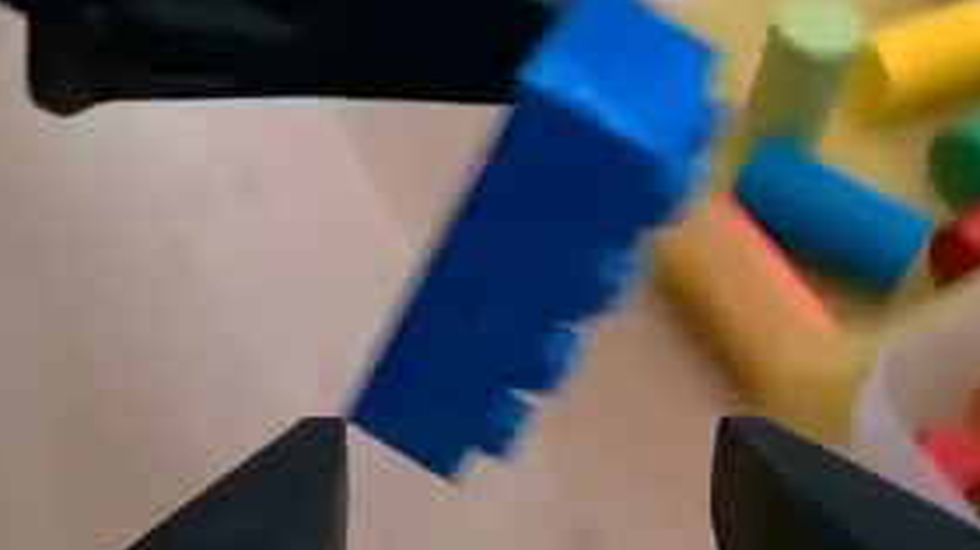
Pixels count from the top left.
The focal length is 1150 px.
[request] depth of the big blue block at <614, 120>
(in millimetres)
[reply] about 121 millimetres
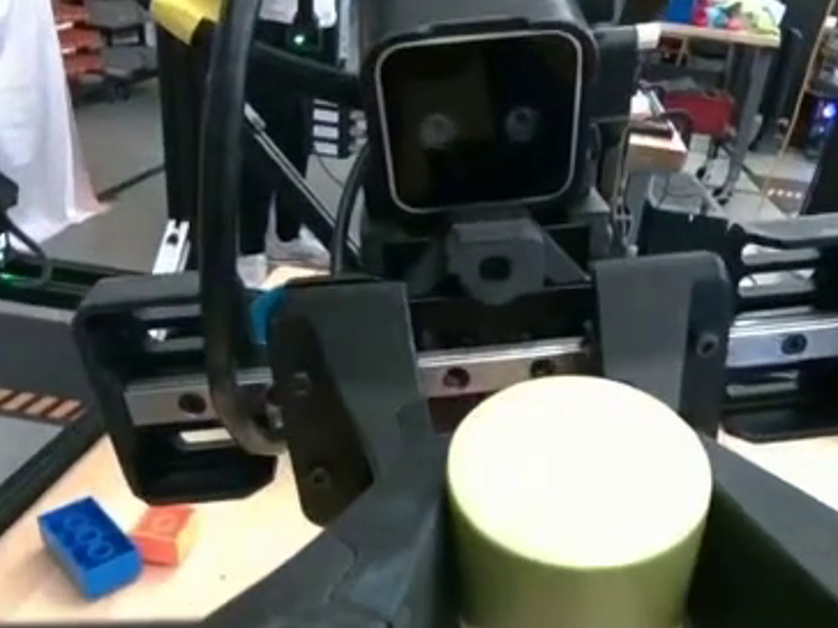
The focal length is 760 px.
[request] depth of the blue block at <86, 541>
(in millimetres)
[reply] about 435 millimetres
